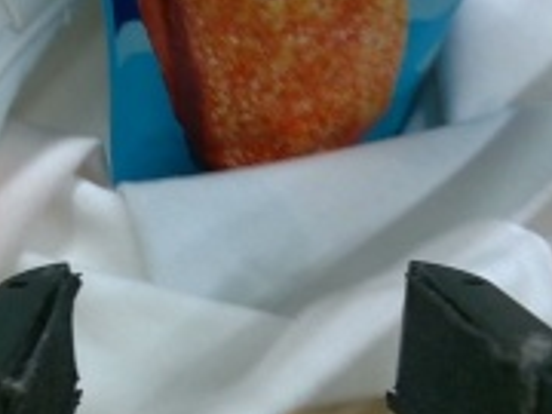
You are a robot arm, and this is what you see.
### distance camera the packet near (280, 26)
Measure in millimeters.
180 mm.

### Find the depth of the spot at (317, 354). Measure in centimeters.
17.7 cm.

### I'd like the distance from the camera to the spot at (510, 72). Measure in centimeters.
24.8 cm.

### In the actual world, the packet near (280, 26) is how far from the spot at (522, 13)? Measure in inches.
5.0 in.

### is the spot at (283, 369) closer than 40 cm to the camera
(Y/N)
Y.

